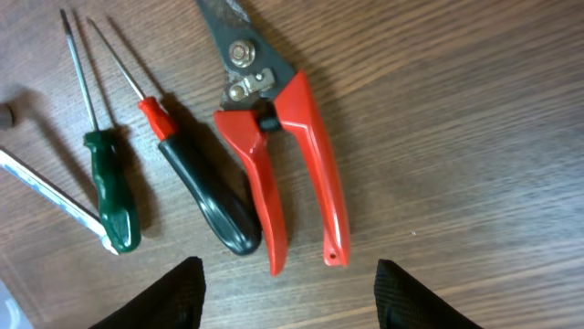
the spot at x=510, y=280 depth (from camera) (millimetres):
157
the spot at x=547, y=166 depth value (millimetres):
140
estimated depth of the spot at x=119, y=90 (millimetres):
166
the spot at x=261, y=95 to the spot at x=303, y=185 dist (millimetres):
54
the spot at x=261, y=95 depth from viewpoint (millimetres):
143
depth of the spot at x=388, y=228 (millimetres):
161
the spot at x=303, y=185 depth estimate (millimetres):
163
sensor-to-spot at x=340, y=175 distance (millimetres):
158
